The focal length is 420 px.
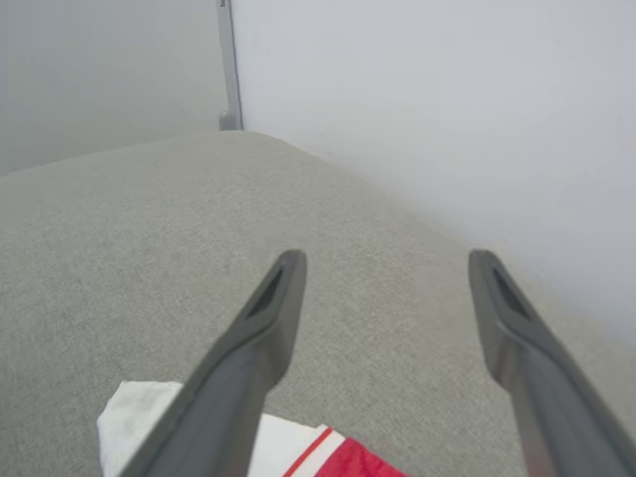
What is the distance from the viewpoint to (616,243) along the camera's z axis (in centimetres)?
44.1

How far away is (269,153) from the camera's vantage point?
24.10 inches

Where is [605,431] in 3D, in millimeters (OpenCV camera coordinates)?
(43, 30, 56)

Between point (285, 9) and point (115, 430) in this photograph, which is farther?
point (285, 9)

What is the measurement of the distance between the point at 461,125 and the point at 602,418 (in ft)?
1.871

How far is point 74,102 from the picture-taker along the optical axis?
0.894m

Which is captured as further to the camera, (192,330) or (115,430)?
(192,330)

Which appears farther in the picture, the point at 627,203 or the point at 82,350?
the point at 627,203

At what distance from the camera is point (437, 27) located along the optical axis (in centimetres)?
55.0

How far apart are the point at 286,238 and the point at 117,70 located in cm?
71.2

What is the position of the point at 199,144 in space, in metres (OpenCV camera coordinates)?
(-0.170, -0.138, 0.631)

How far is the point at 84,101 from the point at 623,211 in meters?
0.982

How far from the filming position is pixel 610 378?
282 millimetres

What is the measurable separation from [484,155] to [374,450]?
0.446 metres

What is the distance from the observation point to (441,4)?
1.750 ft

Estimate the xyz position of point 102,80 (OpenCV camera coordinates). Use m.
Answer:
(-0.434, -0.322, 0.902)

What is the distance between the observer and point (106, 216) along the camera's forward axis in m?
0.449

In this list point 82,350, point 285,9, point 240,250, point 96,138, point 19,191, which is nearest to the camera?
point 82,350

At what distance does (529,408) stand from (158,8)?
1.032m

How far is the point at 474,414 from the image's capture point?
0.832ft

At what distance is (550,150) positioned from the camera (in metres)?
0.473

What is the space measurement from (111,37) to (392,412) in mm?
919

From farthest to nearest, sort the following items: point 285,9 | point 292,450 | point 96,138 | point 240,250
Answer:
point 96,138, point 285,9, point 240,250, point 292,450
